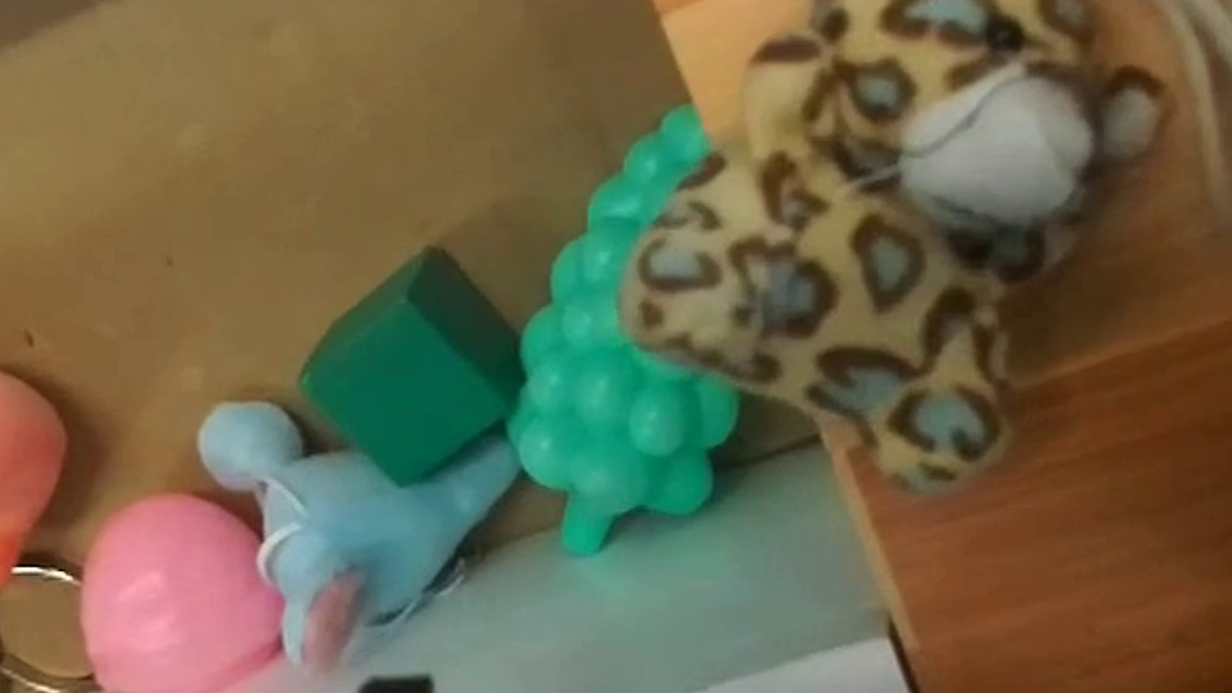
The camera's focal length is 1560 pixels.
Query: The green block — how wide is it in reality?
[a] 1.5 inches [b] 2.8 inches [c] 0.7 inches [d] 0.4 inches
Result: [a]
Query: Is the tiger plush toy at (x=938, y=120) or is the bumpy green toy at (x=617, y=423) the farther one from the camera?
[a] the tiger plush toy [b] the bumpy green toy
Result: [b]
Query: please estimate depth for the green block
[a] 5.2 inches [b] 2.4 inches [c] 24.5 inches [d] 11.3 inches
Result: [d]
